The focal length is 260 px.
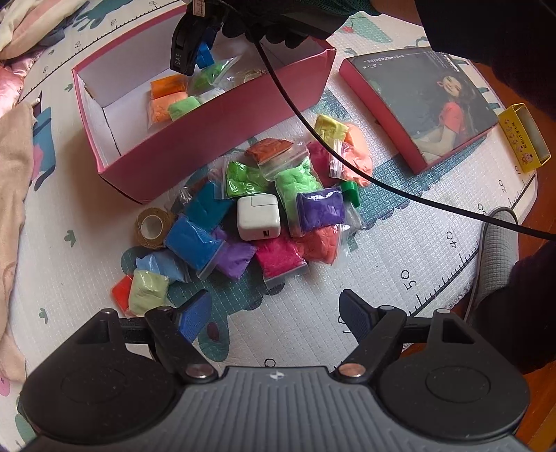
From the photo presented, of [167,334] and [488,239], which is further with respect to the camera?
[488,239]

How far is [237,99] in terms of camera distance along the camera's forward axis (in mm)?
227

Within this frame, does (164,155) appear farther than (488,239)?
No

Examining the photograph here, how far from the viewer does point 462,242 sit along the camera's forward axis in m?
0.316

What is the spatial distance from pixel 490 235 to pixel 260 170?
0.360m

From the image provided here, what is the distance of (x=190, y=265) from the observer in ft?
0.870

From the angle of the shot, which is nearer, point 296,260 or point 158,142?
point 158,142

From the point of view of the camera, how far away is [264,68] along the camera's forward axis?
1.112 feet

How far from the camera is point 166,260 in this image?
0.893 feet

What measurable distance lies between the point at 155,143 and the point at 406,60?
0.414 metres

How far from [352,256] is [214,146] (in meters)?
0.207

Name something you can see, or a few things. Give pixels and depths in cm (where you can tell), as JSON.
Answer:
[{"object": "yellow sleeve", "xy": [525, 139]}, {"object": "white charger cube", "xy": [258, 217], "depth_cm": 26.5}, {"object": "black cable", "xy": [348, 163]}, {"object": "pink box", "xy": [215, 132], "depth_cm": 25.8}, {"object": "box lid", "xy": [422, 108], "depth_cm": 31.5}, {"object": "green toy bolt", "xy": [352, 193], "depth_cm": 28.4}]

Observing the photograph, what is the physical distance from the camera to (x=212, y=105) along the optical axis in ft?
0.697

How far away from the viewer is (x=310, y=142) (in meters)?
0.288

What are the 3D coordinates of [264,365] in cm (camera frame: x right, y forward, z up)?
(-1.3, 27.4, -15.6)

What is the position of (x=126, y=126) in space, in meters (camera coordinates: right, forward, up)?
(-0.214, 0.308, 0.152)

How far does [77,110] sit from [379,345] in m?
0.510

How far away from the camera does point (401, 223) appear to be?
1.029 feet
